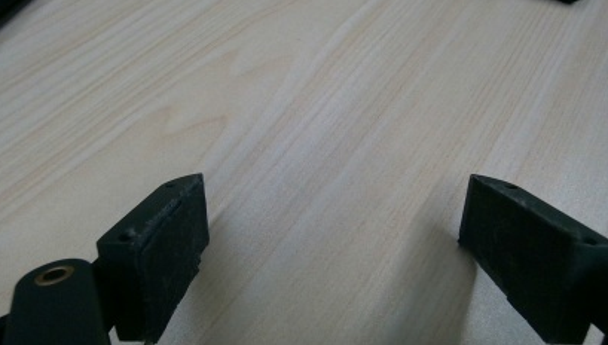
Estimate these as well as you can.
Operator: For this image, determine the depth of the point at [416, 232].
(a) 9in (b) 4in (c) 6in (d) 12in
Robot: b
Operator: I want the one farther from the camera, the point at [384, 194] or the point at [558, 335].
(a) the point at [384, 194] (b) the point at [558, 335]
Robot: a
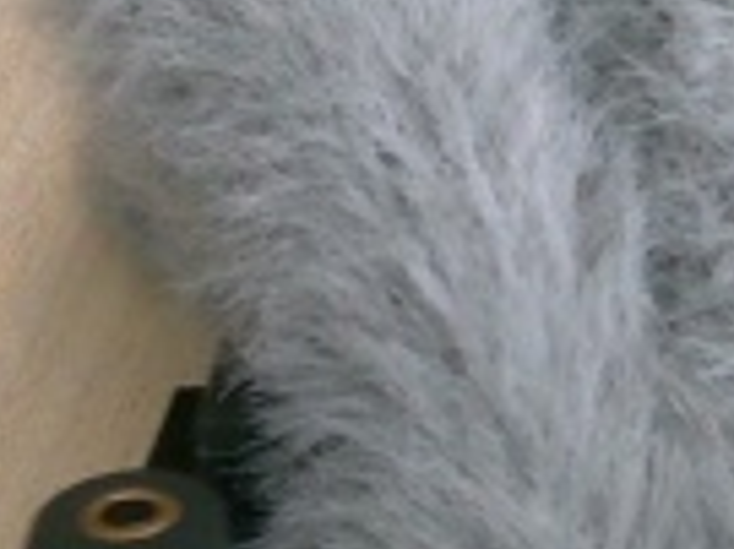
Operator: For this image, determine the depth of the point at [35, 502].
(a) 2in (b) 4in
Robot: b
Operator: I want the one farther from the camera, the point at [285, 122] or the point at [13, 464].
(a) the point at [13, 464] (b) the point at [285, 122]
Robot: a
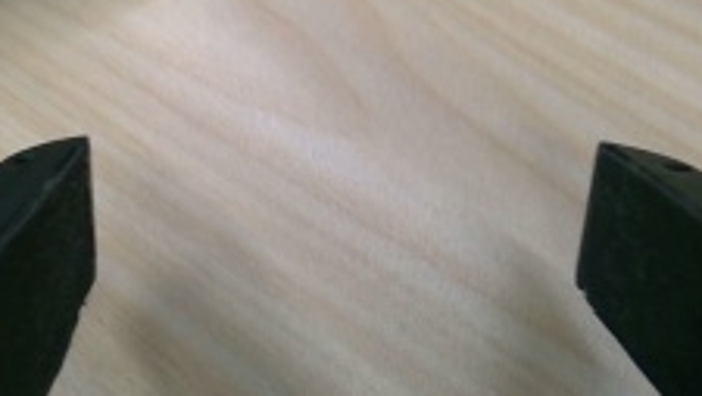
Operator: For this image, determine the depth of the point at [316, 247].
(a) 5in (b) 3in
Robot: a
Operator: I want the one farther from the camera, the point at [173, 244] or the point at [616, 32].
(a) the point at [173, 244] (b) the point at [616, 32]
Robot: b
